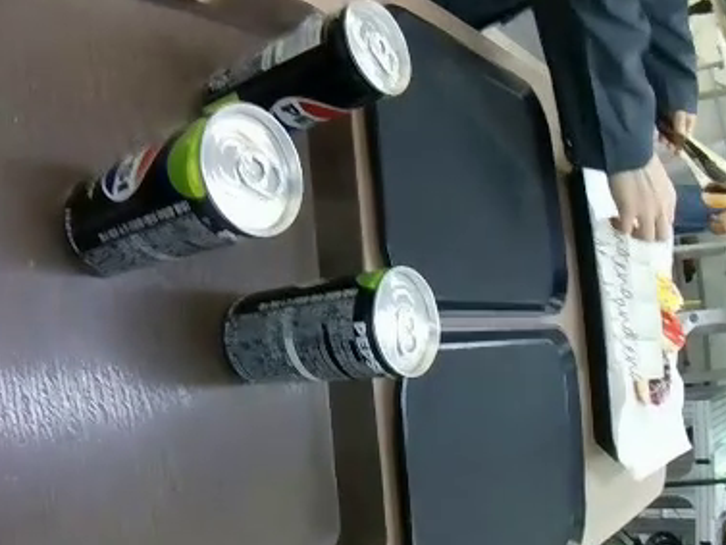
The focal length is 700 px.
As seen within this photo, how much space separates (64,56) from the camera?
1.097 ft

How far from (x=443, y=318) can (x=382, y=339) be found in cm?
26.9

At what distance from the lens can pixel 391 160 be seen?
54.5cm

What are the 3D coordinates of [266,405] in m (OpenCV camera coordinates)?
(-0.058, 0.079, 0.409)

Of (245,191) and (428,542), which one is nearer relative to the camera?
(245,191)

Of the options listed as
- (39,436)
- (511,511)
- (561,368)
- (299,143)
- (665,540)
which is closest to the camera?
(39,436)

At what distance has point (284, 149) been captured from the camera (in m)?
0.282

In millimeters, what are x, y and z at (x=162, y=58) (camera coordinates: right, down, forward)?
(-116, -127, 386)

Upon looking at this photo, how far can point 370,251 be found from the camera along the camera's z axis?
51.2cm

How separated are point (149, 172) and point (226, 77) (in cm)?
13.8

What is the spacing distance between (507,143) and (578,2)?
0.538 ft

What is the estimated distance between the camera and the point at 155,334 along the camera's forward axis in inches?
13.96

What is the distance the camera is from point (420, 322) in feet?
1.098

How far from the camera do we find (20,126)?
1.018 ft

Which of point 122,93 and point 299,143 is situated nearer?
point 122,93

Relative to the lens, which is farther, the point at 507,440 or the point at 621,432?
the point at 621,432

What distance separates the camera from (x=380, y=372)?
1.052 feet

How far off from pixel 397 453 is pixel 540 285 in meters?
0.299

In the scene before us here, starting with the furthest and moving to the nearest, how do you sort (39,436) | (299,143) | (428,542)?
(428,542)
(299,143)
(39,436)

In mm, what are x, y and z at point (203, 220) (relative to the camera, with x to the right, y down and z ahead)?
(-60, -20, 257)

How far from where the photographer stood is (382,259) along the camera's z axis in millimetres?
523

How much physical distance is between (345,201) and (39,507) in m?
0.273

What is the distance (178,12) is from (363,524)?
1.137 ft
